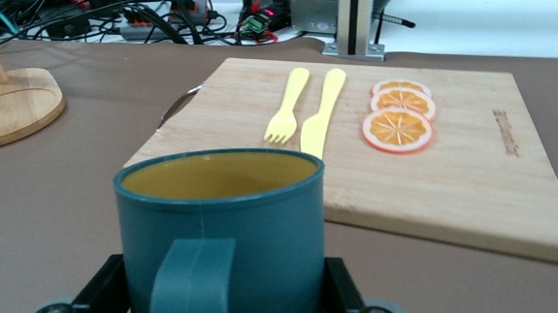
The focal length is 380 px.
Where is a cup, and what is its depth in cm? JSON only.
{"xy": [258, 233], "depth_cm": 11.1}
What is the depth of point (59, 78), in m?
0.548
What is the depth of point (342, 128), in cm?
34.0
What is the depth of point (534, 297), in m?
0.209
